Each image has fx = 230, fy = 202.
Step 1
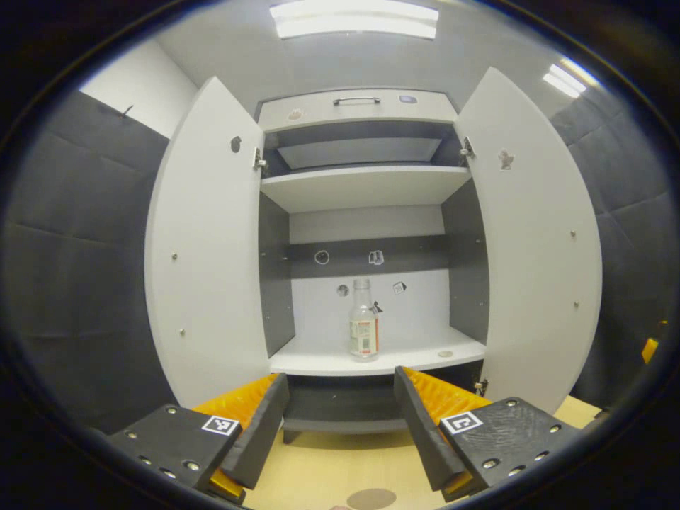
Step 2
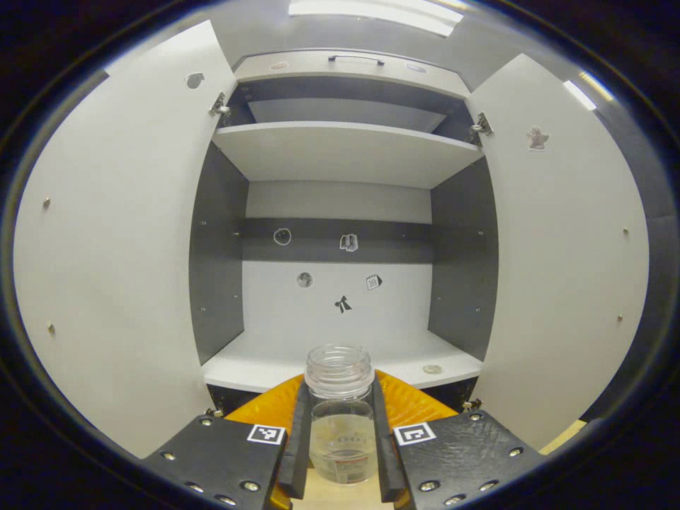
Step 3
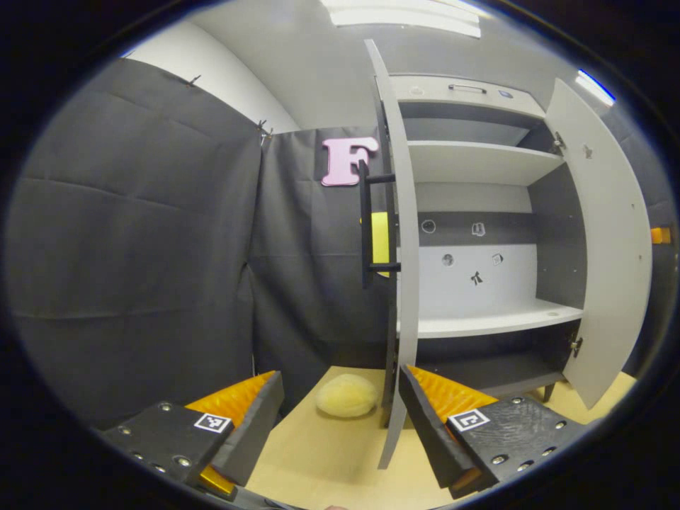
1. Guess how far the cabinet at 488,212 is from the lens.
63.4cm.
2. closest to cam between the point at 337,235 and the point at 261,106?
The point at 337,235.
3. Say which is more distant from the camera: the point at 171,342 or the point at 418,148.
The point at 171,342.
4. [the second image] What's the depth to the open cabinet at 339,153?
41.8cm.
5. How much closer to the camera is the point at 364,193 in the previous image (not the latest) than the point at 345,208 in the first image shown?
14.0cm.
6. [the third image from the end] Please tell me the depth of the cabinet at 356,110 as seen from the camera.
45.7cm.
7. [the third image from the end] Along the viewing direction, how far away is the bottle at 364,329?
45.6cm.
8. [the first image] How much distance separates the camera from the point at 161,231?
19.5cm.
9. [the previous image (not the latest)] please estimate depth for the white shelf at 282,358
40.7cm.
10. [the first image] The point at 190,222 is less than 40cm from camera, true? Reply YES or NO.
YES.
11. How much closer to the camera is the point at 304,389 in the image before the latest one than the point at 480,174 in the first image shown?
26.8cm.
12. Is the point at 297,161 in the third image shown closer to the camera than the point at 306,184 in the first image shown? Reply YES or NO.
NO.
